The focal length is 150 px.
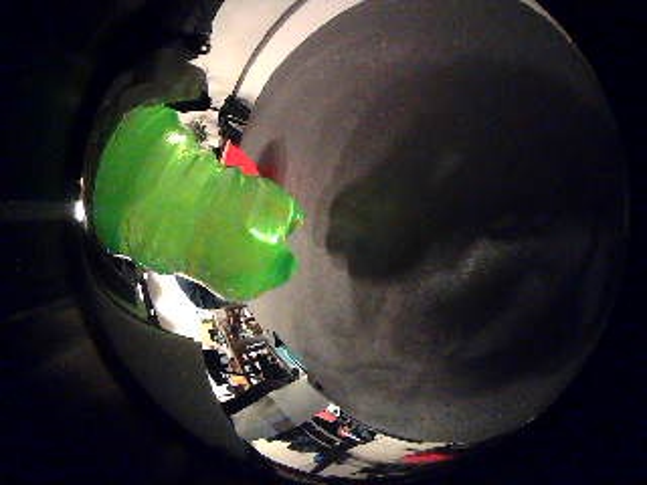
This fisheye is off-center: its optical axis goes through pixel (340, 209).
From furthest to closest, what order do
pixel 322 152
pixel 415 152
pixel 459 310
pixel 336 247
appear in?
pixel 322 152
pixel 336 247
pixel 415 152
pixel 459 310

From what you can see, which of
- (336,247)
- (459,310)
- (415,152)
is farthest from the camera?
(336,247)

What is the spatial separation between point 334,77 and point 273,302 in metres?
0.341

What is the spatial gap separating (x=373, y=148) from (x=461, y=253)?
0.321ft

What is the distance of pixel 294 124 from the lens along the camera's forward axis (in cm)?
22.2

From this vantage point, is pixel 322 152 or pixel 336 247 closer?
pixel 336 247

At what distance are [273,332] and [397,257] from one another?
25.6cm

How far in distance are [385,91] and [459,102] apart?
2.73 inches

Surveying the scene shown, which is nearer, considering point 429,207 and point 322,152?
point 429,207

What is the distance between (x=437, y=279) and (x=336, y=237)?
0.084 m

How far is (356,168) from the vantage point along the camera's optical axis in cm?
12.7

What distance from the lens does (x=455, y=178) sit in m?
0.081

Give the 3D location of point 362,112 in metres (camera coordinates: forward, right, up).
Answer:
(0.134, 0.007, 0.089)

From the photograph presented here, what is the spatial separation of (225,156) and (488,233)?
0.988 feet

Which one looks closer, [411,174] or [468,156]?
[468,156]

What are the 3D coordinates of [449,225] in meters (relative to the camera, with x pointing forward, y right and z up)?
(0.080, 0.054, -0.012)

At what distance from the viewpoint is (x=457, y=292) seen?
0.070 metres

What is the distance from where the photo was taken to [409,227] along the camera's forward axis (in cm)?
9.5

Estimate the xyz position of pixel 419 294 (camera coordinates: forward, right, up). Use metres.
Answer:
(0.082, 0.040, -0.055)

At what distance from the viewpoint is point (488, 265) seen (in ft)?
0.204

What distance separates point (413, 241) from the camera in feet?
0.300

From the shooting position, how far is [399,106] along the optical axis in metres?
0.111

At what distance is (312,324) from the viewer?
135 millimetres
